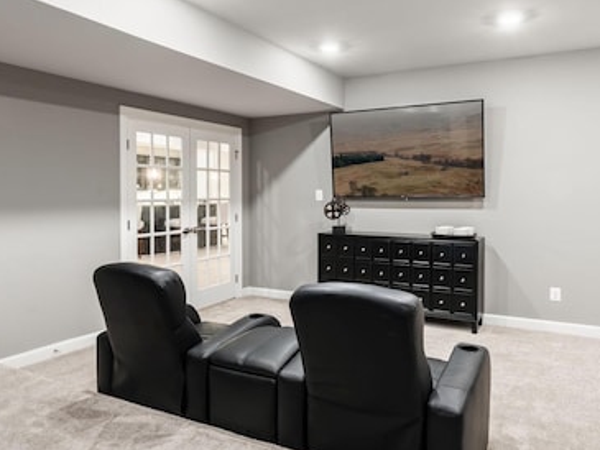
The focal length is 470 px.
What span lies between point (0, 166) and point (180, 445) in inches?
100

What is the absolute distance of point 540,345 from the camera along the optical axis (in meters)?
3.95

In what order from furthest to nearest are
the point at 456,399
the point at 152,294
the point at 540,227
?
1. the point at 540,227
2. the point at 152,294
3. the point at 456,399

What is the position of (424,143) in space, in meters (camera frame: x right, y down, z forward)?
(1.29, -0.84, 4.75)

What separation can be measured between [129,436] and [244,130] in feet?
14.1

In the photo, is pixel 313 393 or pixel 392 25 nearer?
pixel 313 393

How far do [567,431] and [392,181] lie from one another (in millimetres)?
2935

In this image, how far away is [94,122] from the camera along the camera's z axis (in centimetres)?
411

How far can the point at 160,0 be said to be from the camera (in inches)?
118

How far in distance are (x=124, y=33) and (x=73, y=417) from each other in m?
2.10

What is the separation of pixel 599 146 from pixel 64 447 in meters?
4.41

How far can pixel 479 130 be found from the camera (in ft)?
14.5

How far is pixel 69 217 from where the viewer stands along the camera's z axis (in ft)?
13.1

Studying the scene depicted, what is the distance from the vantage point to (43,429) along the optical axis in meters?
2.31

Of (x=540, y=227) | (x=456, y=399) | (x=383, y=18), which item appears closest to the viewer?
(x=456, y=399)

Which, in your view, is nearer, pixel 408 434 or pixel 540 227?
pixel 408 434

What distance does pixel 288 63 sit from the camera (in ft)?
14.1

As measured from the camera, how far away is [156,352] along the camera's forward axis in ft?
8.06

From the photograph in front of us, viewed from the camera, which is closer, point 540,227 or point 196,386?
point 196,386

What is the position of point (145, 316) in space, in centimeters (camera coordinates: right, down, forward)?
(-75, 44, 237)

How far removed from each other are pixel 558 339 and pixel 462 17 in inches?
112

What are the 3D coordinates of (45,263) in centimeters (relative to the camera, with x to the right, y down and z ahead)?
(-198, 29, 383)

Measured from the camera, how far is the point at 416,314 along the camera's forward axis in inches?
65.7
